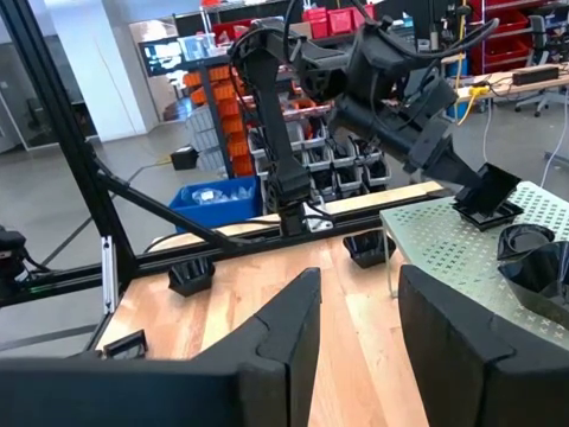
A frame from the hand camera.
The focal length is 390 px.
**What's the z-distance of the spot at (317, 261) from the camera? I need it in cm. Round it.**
74 centimetres

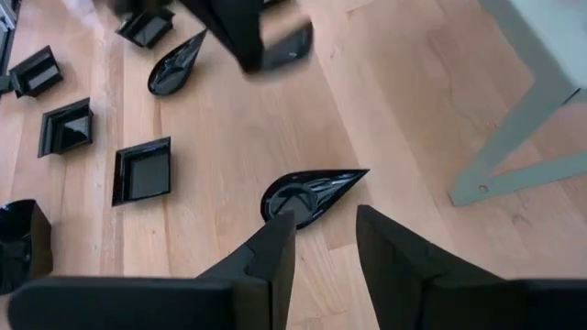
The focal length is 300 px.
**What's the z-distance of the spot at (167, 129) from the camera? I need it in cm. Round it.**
32 centimetres

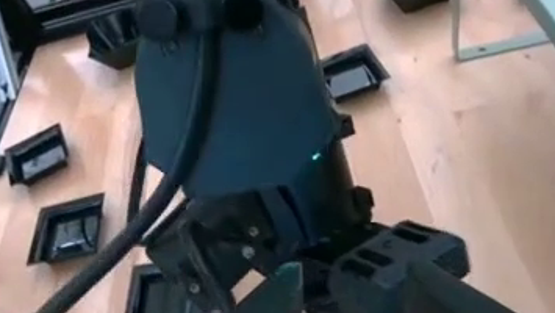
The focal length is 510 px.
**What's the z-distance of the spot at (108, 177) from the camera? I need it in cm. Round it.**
48 centimetres

